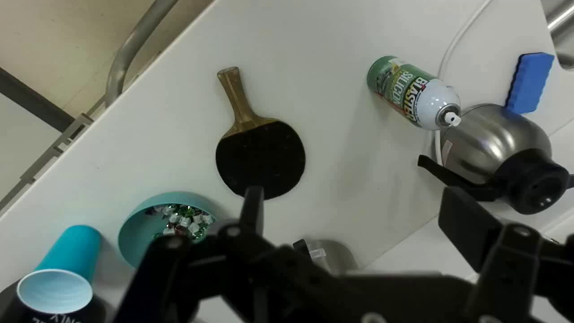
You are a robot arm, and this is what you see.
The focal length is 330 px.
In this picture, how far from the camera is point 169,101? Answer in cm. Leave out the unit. 49.9
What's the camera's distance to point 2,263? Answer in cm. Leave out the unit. 58.6
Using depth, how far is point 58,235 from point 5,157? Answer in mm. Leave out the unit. 980
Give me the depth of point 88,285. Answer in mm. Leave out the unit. 512
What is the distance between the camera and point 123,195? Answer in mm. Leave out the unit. 567
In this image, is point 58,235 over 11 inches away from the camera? Yes.
